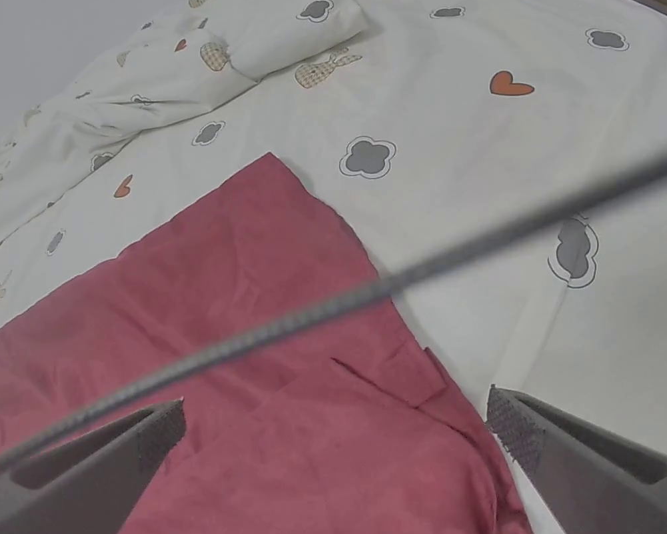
Can you tell me which is farther away, pixel x=418, y=112 or pixel x=206, y=467? Reply in plain English.

My answer is pixel x=418, y=112.

Quick one: depth of pixel x=63, y=184? Answer in m. Reply in plain English.

About 0.486 meters.

What's the length of the vector from pixel x=538, y=237 to pixel x=584, y=505? Answer in m. Reply in plain English.

Around 0.170 meters.

Looking at this photo, what's the depth of pixel x=538, y=237? Answer in m. Reply in plain English.

Roughly 0.189 meters from the viewpoint.

Looking at this photo, would you say pixel x=584, y=505 is nearer to the camera than pixel x=374, y=291?

Yes.

Are the camera and pixel x=368, y=13 separated by more than 0.7 meters?

No.

